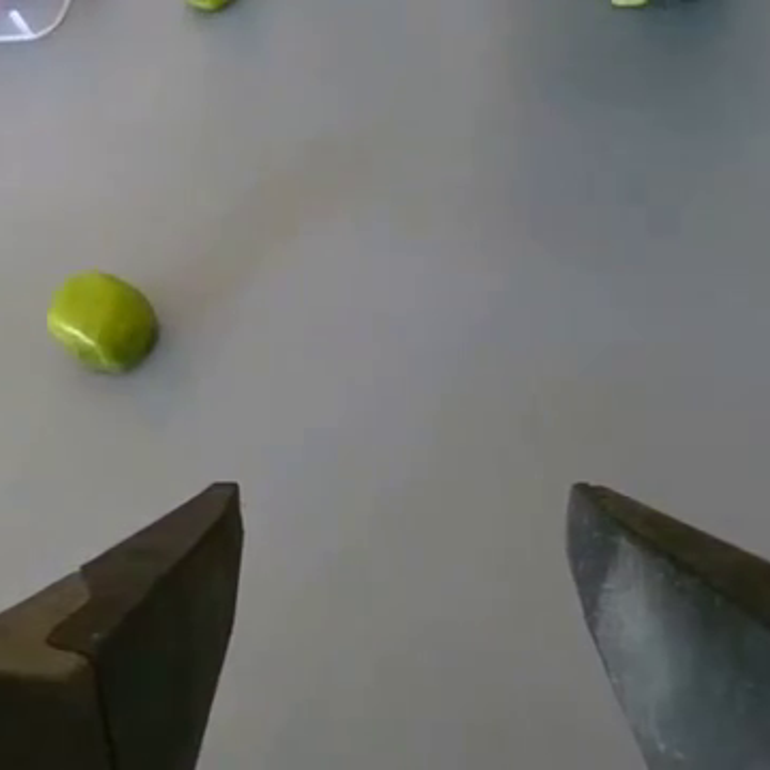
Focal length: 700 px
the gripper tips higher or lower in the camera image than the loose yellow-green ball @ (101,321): lower
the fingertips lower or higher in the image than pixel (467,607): higher
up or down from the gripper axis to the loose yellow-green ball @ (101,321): down
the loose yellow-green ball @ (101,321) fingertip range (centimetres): 26.2
